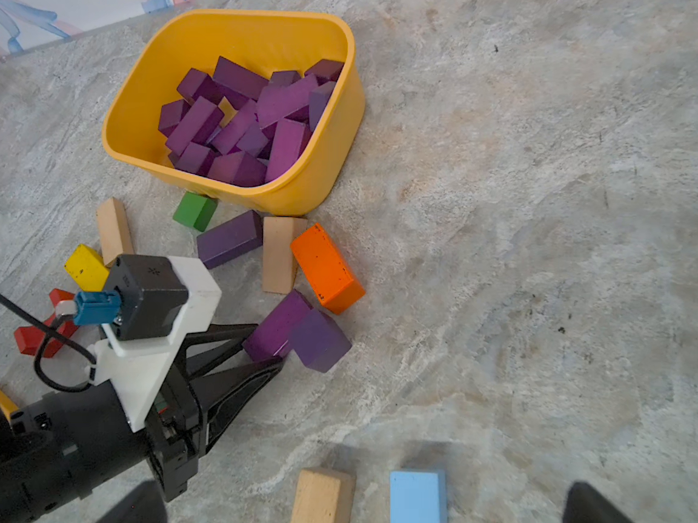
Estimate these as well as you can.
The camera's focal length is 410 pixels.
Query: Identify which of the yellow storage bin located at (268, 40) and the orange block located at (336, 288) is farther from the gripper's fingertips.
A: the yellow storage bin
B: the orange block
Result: A
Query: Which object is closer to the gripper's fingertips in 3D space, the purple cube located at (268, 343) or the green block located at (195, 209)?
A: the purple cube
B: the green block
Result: A
